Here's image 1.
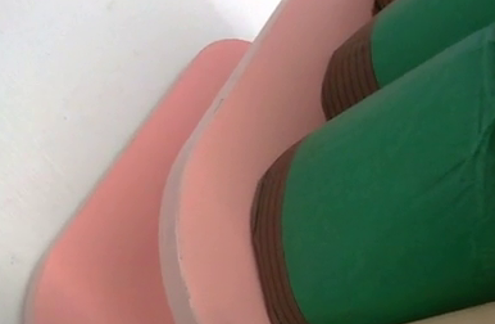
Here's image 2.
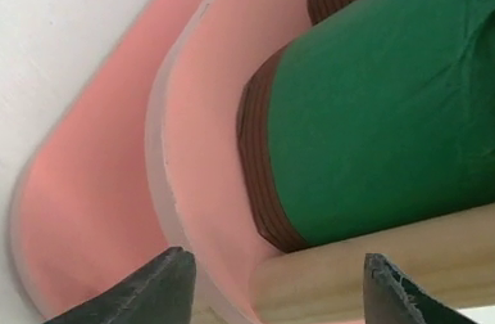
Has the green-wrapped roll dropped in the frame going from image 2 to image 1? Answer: yes
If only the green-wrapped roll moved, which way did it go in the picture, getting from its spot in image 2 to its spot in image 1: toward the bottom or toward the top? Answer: toward the bottom
